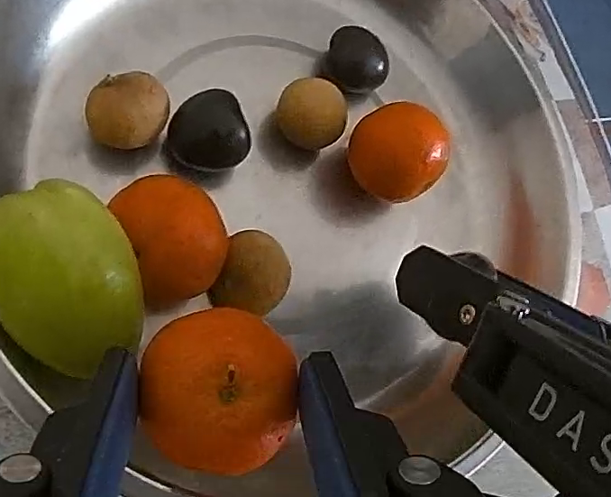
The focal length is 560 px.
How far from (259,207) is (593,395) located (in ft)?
0.446

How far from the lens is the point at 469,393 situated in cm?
9.0

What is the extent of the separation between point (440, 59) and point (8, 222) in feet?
0.621

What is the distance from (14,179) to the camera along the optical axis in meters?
0.156

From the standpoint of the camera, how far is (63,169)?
0.166 metres

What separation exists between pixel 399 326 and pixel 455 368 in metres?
0.027

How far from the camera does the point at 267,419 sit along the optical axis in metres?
0.114

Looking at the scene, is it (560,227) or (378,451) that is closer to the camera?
(378,451)

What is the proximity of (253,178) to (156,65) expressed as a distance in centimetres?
5.5

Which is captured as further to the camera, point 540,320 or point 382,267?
point 382,267

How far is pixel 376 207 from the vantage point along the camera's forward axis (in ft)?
0.681

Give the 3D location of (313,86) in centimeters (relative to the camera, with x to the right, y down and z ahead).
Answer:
(0.4, -5.5, 18.5)

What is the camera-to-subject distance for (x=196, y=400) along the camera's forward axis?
0.109m

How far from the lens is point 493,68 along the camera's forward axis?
22.4cm

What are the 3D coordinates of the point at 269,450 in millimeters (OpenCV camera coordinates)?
(-7, 45, 119)

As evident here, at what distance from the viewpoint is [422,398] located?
0.623 ft

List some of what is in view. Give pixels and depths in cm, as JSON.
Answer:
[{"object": "green fruit", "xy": [59, 274], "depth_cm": 11.5}]

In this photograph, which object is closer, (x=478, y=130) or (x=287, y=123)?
(x=287, y=123)
